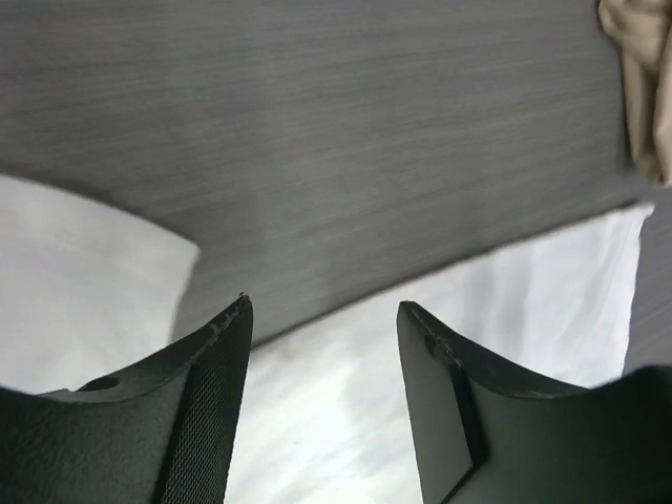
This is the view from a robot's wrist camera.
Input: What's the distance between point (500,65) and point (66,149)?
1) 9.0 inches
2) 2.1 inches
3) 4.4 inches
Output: 1)
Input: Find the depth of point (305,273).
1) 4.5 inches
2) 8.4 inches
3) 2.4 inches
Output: 2)
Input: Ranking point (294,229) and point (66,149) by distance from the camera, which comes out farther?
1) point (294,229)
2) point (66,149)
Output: 1)
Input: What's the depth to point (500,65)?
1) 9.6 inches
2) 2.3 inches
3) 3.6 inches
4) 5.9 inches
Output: 1)
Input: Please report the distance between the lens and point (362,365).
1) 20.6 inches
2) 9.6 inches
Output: 2)
